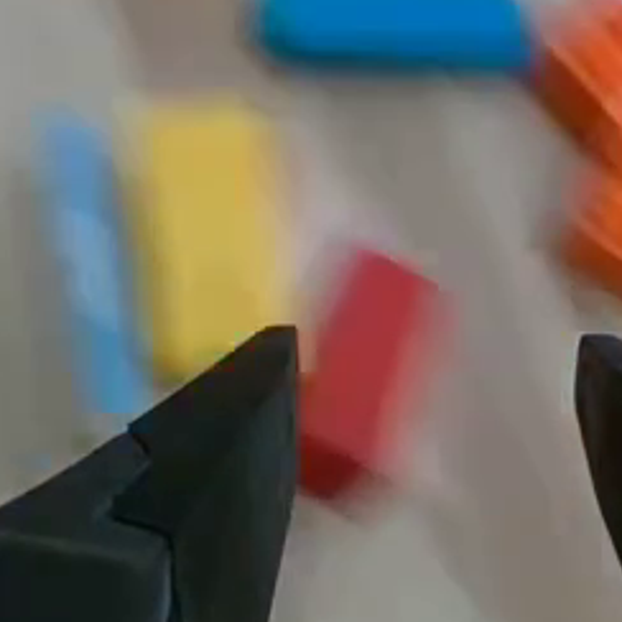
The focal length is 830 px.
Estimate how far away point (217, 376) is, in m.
0.09
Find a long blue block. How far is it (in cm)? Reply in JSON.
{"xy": [353, 16], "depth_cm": 22.4}
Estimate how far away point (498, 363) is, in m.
0.22
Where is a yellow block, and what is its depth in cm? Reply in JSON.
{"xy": [207, 217], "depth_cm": 18.3}
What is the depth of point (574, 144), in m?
0.25
